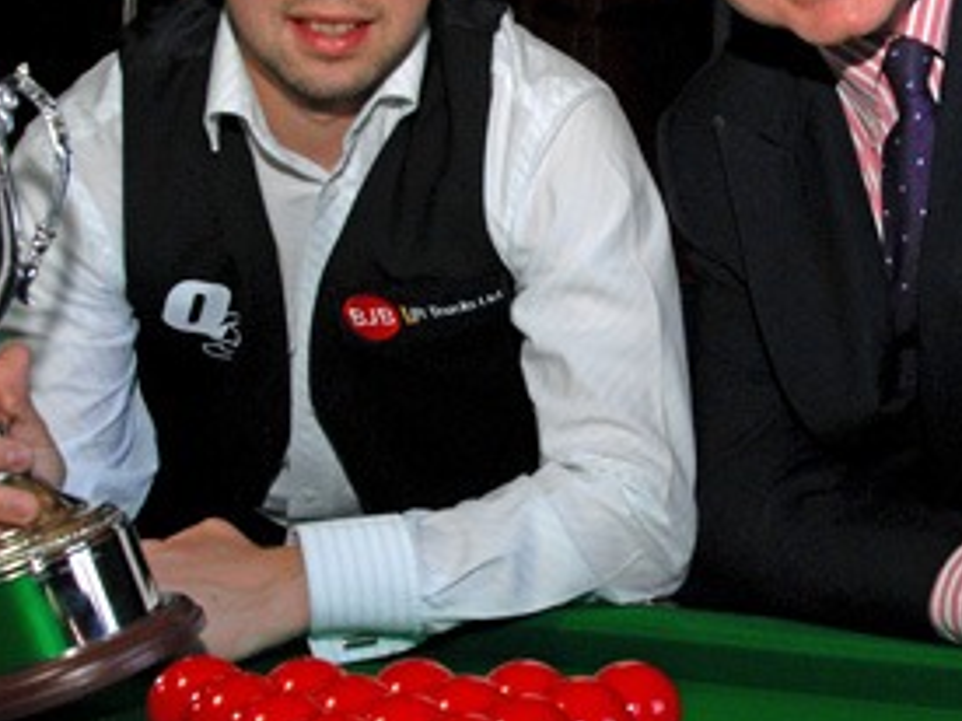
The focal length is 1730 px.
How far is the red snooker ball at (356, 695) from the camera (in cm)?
112.6
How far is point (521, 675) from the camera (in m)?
1.166
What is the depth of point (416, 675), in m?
1.212
